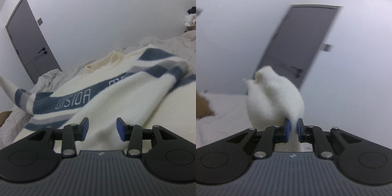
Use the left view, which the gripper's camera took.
Measure the grey door @ <29, 45> to the bed @ <190, 49>, straight line. Answer in metres. Roughly is fine.

2.03

please estimate depth for the grey door @ <29, 45>
Answer in metres. Roughly is fine.

1.46

Estimate the depth separation of the spot at pixel <102, 70> relative to the spot at pixel <166, 67>. Answer in metres. Roughly is fine.

0.18

